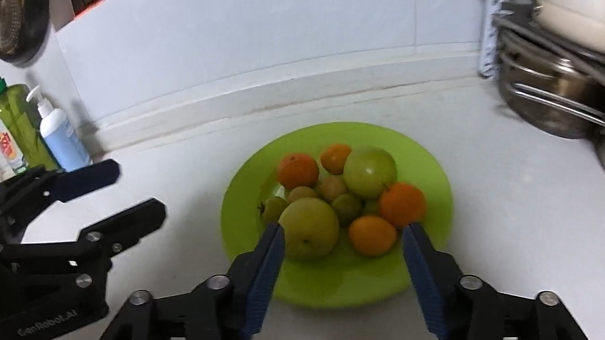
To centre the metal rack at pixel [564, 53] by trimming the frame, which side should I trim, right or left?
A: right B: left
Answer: B
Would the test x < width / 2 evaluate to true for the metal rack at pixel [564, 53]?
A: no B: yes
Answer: A
